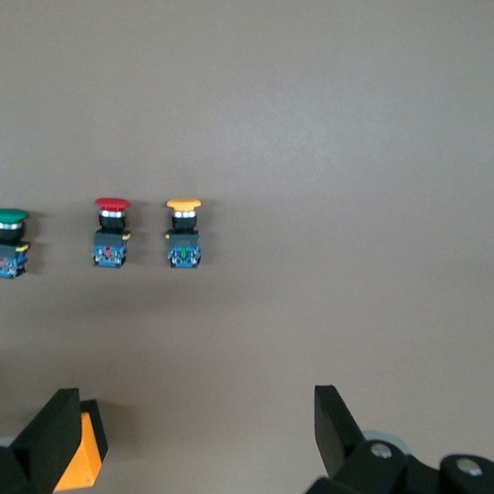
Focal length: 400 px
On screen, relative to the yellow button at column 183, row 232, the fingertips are lower.
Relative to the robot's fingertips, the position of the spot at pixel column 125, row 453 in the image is lower.
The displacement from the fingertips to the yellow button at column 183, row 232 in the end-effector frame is 32 mm left, 44 mm up and 305 mm forward.
